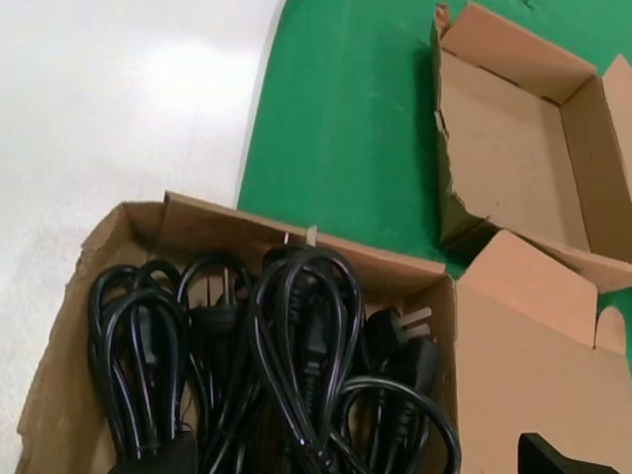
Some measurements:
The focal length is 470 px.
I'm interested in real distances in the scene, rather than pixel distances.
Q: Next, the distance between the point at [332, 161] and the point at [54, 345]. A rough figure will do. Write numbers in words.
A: Twenty-four centimetres.
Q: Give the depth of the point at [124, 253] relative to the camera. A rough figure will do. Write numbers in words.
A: Twenty-seven centimetres.
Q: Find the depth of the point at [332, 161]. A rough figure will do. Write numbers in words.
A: Thirty-eight centimetres.
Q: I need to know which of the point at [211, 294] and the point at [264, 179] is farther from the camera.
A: The point at [264, 179].
